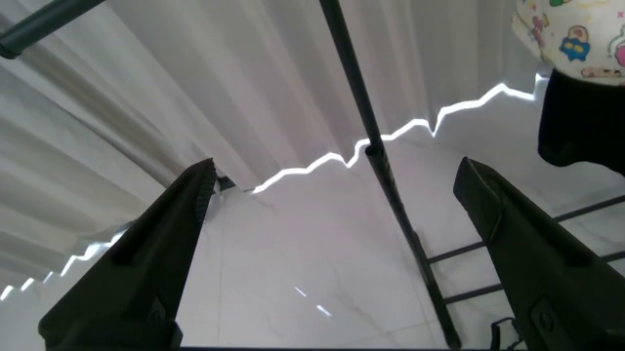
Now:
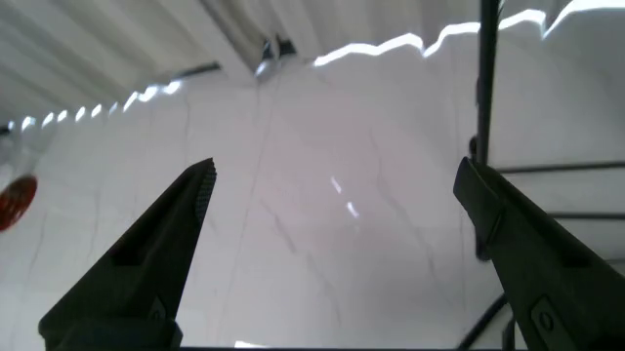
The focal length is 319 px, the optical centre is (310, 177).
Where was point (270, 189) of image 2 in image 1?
[235, 328]
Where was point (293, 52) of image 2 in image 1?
[232, 186]
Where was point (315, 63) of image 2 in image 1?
[255, 191]
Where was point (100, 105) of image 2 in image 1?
[31, 279]
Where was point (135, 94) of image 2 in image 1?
[73, 257]
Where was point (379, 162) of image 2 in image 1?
[335, 273]
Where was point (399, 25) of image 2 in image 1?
[320, 147]
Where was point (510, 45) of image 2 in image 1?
[411, 147]
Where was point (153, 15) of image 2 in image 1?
[90, 181]
